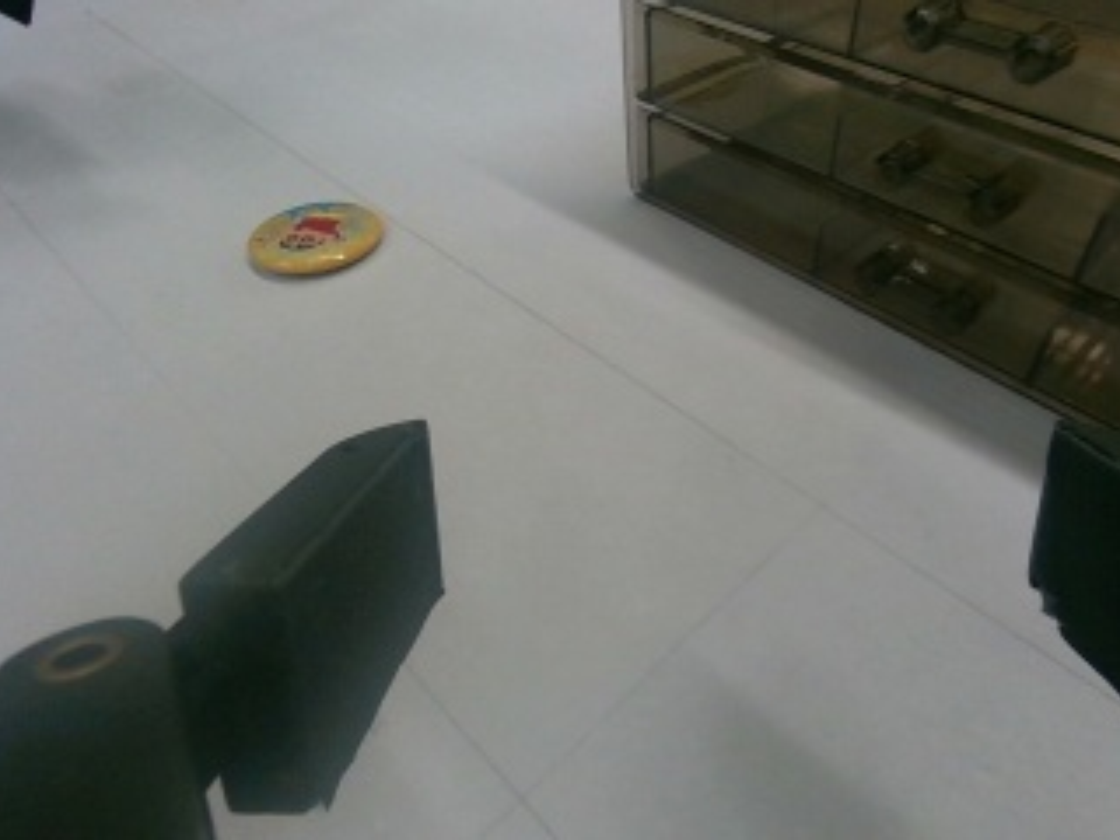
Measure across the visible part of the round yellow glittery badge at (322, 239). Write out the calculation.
Real span ~ 4.4 cm
Endpoints: (250, 239), (379, 239)
Span in pixels = 379 - 250 = 129 px
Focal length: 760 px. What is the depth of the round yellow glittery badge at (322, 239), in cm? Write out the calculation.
Depth = focal length * real span / span in pixels = 760 * 4.4 / 129 = 25.9 cm
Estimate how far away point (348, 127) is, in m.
0.32
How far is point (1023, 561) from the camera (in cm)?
17.2
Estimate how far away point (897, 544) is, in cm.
17.6
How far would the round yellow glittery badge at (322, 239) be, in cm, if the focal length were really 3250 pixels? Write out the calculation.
Depth = focal length * real span / span in pixels = 3250 * 4.4 / 129 = 110.9 cm
